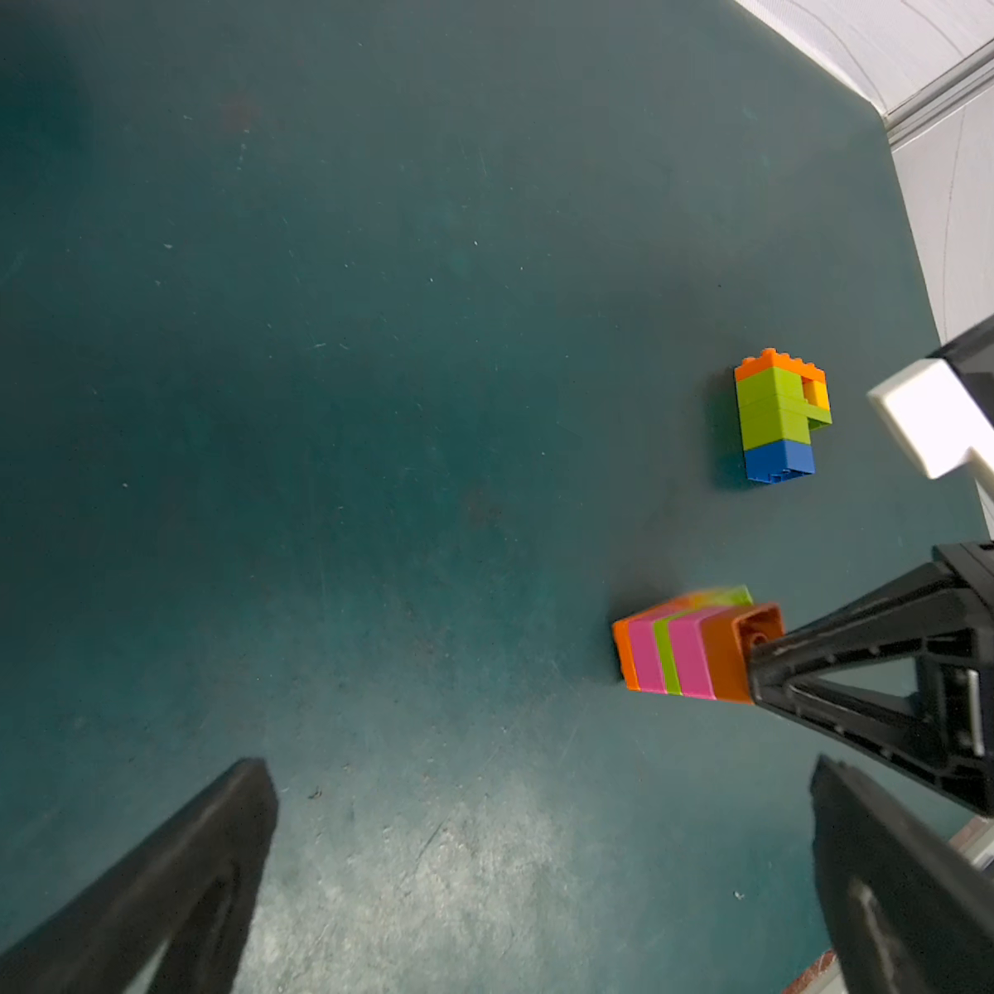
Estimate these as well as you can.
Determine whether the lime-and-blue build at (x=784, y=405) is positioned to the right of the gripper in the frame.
yes
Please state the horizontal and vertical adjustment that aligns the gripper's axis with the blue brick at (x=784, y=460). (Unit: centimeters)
14.9 cm to the right, then 5.8 cm down
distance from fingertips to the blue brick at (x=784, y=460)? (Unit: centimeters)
30.0 cm
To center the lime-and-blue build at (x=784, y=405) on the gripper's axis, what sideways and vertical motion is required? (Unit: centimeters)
15.3 cm to the right, then 3.2 cm down
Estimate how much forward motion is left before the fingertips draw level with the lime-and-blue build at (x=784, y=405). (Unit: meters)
0.279 m
